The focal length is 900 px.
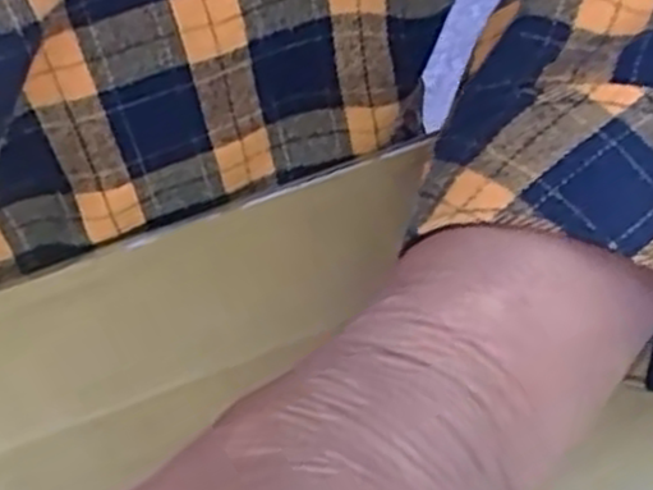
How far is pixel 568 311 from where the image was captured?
169 millimetres

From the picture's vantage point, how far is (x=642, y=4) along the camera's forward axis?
0.202 meters

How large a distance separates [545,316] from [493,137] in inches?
1.59

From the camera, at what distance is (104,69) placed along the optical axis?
23.9 cm

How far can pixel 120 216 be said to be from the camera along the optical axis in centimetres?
26.5

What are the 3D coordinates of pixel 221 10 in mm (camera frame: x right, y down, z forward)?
(-25, -58, 237)

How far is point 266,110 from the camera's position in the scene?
0.859 feet

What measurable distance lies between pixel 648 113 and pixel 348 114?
10.6 cm

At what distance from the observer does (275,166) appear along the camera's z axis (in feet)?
0.904

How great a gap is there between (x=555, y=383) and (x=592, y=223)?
0.032 meters

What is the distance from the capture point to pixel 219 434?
14.7cm

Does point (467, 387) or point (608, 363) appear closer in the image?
point (467, 387)

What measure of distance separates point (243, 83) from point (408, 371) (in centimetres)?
12.1

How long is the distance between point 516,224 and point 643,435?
80 millimetres

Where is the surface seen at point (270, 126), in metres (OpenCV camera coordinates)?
(-0.015, -0.033, 0.266)

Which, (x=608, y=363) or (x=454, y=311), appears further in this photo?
(x=608, y=363)

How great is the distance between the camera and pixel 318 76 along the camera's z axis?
0.260 metres

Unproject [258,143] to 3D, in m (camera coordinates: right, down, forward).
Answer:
(-0.018, -0.028, 0.268)

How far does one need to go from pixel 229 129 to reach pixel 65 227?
0.177 ft

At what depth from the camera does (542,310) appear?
16.7cm
